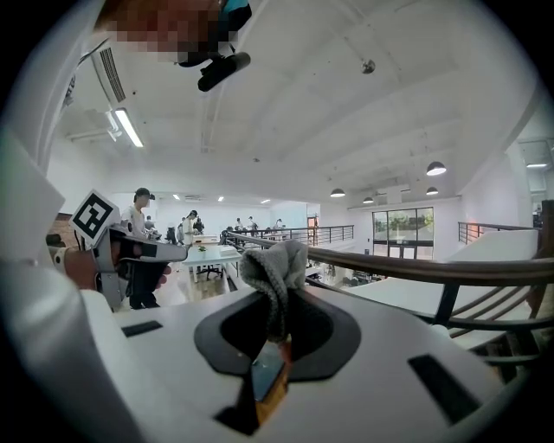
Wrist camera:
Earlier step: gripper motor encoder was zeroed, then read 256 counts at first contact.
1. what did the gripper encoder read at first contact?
256 counts
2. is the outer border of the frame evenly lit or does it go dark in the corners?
It goes dark in the corners, with heavy black vignetting from the fisheye view.
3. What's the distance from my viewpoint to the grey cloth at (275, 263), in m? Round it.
roughly 0.1 metres
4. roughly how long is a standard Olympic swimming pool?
An Olympic swimming pool is 50 metres long.
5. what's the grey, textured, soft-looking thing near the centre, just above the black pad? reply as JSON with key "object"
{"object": "grey cloth"}
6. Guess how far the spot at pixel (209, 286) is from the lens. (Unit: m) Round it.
roughly 2.3 metres
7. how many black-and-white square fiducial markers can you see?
There is one, on the left side.
